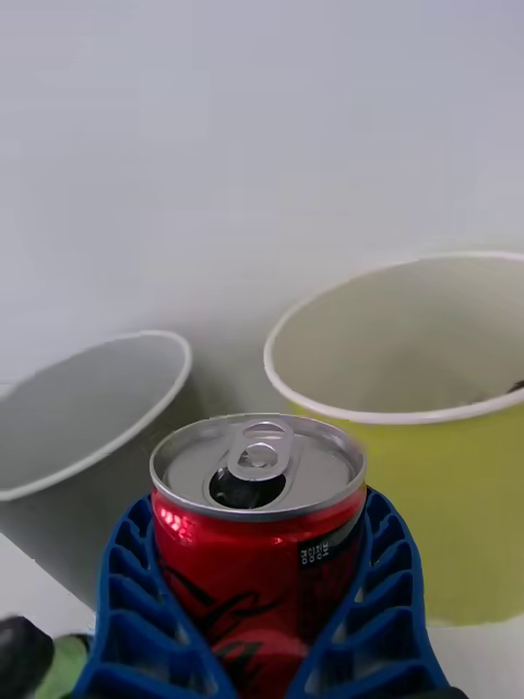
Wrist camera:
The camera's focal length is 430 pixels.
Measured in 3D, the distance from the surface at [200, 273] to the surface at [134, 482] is 0.192 meters.
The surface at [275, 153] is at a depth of 0.334 meters.
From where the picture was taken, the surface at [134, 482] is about 0.290 meters away.
